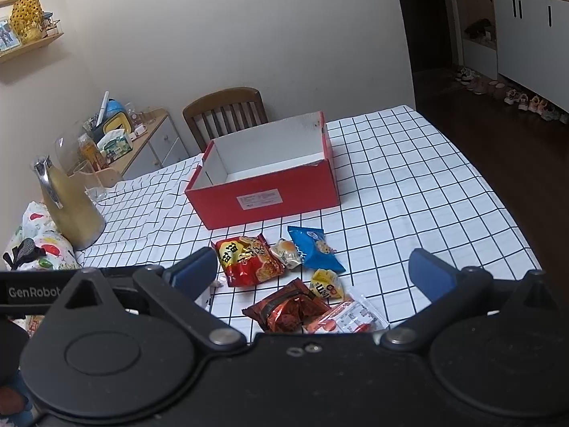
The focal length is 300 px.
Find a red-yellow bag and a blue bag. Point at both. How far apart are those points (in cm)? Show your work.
Red-yellow bag: pixel (247, 260), depth ~ 44.6 cm
Blue bag: pixel (315, 248), depth ~ 43.6 cm
Gap in the image plane ~ 10.9 cm
Depth gap = 44.6 - 43.6 = 1.0 cm
Straight-line distance = sqrt(gap in the image plane**2 + depth gap**2) = sqrt(10.9**2 + 1.0**2) = 10.9 cm
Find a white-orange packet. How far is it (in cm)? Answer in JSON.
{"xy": [349, 319], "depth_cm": 34.3}
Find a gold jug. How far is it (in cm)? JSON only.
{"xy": [70, 202], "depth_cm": 61.7}
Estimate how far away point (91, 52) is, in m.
1.153
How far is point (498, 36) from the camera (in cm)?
203.0
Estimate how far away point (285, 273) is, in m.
0.467
